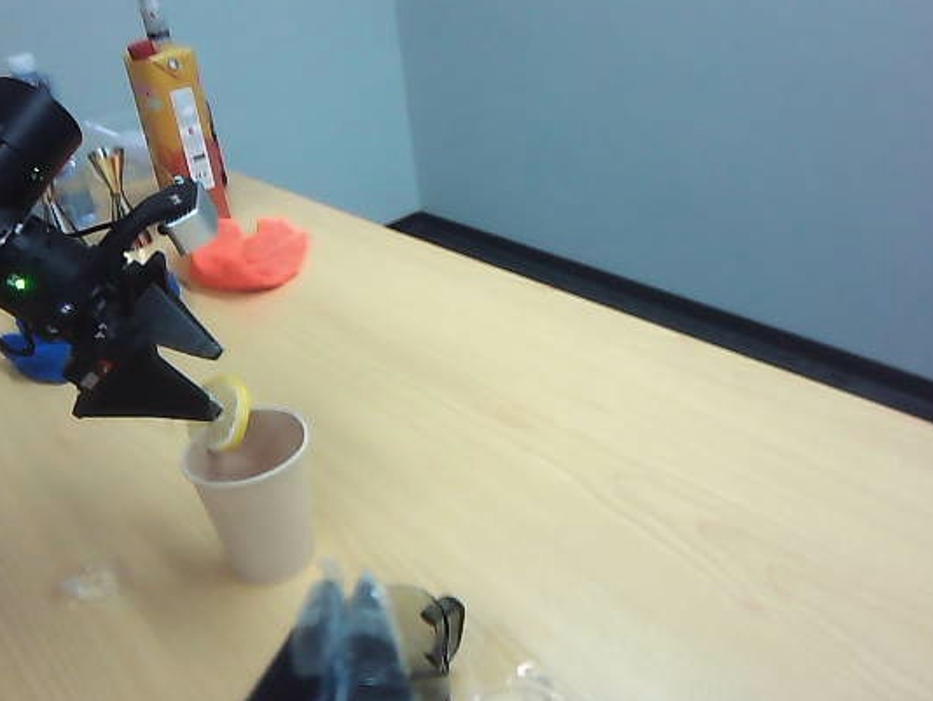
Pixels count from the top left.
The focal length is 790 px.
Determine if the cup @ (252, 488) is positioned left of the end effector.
Yep
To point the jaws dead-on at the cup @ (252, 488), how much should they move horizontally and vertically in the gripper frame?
Left by 9.5 centimeters and down by 25.7 centimeters.
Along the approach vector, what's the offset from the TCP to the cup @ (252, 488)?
26.5 centimeters.
